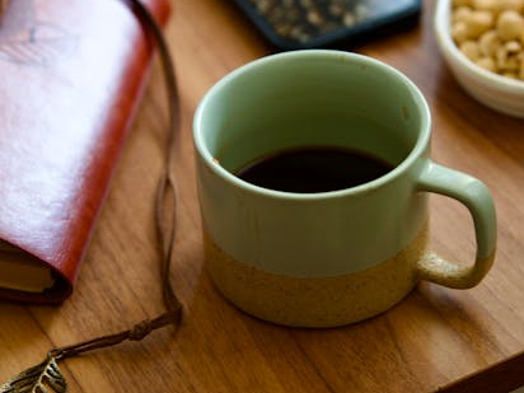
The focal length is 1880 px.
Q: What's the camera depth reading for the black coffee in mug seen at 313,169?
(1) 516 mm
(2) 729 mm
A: (2) 729 mm
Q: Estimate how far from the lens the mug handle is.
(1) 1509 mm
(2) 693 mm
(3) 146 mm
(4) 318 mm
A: (2) 693 mm
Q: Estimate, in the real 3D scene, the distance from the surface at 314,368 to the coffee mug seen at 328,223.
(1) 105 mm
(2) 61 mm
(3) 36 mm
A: (2) 61 mm
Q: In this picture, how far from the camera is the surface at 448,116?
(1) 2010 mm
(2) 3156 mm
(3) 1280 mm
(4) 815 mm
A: (4) 815 mm
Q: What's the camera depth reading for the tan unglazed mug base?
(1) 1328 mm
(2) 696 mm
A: (2) 696 mm
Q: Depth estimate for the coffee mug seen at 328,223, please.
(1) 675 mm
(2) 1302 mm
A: (1) 675 mm
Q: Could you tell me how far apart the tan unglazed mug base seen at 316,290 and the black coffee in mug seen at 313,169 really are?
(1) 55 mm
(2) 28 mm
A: (1) 55 mm
